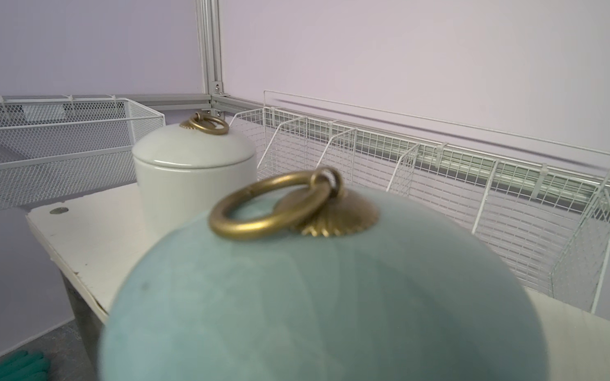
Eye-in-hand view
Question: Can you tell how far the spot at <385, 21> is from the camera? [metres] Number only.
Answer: 0.416

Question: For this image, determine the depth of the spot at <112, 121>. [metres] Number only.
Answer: 0.554

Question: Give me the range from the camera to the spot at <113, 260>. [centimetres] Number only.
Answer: 20.0

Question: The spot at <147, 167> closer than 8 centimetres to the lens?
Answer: no

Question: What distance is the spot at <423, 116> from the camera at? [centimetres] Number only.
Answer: 37.6

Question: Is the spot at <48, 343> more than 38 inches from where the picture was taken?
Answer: no

